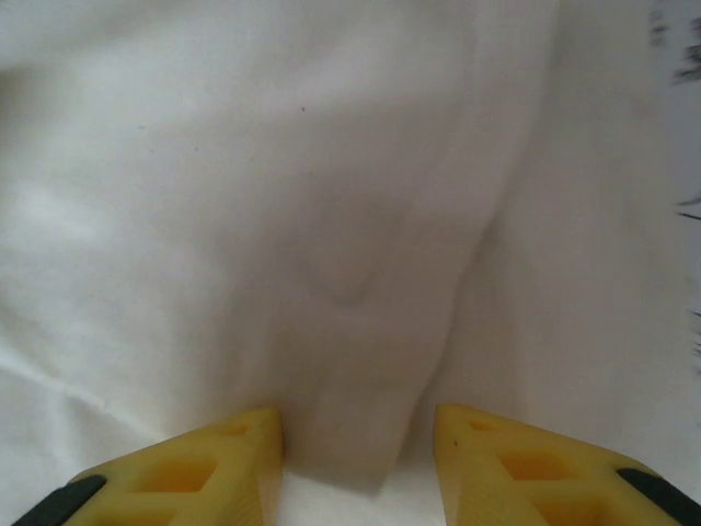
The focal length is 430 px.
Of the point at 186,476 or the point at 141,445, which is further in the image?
the point at 141,445

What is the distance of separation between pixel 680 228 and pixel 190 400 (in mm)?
119

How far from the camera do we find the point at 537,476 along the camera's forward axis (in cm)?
7.2

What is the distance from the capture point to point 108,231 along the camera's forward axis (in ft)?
0.336

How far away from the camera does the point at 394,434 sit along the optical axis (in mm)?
99

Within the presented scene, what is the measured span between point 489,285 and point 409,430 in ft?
0.125

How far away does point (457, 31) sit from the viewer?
94 mm

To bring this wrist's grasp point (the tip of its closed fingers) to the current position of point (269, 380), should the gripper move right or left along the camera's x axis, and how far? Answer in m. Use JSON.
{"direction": "left", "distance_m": 0.021}

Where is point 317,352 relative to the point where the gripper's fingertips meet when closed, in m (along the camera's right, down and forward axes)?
(-0.010, -0.015, 0.007)

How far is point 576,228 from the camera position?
0.094 metres

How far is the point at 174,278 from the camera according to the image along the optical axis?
0.334ft

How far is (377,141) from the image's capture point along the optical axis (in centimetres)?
9.6

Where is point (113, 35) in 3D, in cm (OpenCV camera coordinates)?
(-5.7, -5.4, 10.0)

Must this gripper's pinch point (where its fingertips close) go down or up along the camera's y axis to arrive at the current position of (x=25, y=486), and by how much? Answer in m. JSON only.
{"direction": "down", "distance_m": 0.021}

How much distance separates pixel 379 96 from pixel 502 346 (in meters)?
0.063

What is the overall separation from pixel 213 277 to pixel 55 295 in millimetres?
41

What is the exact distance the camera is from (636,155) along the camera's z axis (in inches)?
3.63

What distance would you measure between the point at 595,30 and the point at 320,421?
107 mm

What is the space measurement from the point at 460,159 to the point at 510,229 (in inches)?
0.76

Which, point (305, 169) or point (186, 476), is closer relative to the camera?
point (186, 476)

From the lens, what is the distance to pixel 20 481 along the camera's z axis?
0.108 meters

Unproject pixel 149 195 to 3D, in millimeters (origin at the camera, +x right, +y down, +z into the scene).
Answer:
(-49, -16, 101)

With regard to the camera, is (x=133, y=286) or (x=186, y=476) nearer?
(x=186, y=476)

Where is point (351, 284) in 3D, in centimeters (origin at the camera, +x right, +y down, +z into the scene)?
(-0.1, 0.5, 9.9)

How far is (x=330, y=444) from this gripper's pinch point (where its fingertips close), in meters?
0.012
